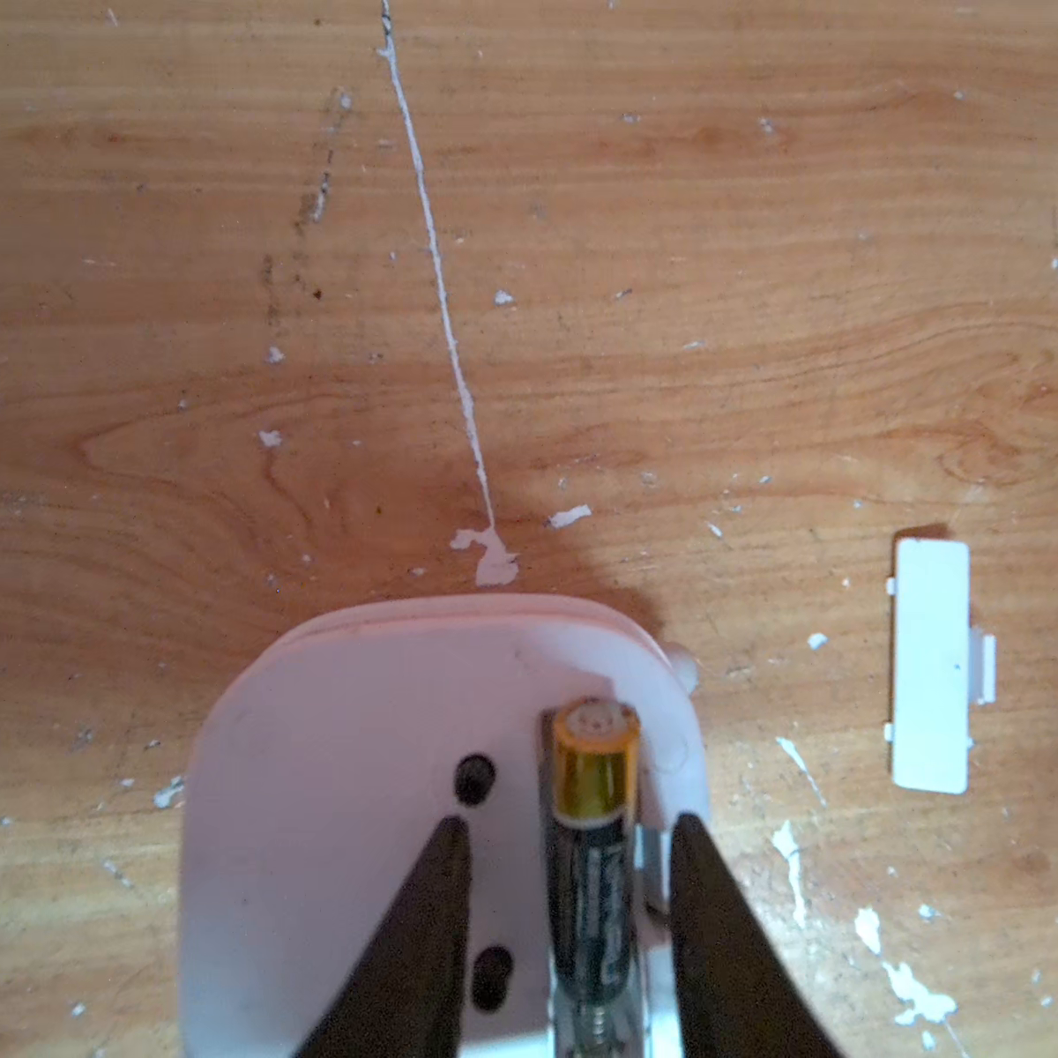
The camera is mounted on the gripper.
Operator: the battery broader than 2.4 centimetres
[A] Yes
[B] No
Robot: [B]
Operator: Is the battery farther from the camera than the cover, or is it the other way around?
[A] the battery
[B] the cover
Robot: [B]
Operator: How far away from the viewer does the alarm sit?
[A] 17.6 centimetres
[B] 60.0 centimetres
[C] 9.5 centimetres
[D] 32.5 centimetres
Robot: [C]
